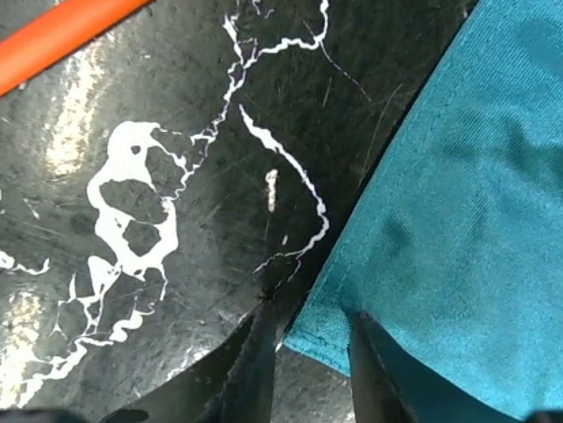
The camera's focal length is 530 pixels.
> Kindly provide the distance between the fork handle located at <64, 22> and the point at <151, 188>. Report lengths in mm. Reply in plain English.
Between the fork handle located at <64, 22> and the point at <151, 188>, the distance is 41 mm.
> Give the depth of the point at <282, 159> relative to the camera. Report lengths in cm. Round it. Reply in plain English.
Seen from the camera, the point at <282, 159> lies at a depth of 13 cm.
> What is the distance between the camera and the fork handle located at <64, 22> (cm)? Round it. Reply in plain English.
The range from the camera to the fork handle located at <64, 22> is 12 cm.
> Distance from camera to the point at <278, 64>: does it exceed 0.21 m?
no
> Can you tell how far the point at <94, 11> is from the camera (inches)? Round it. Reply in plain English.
From the viewpoint of this photo, the point at <94, 11> is 5 in away.
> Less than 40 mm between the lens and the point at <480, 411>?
no
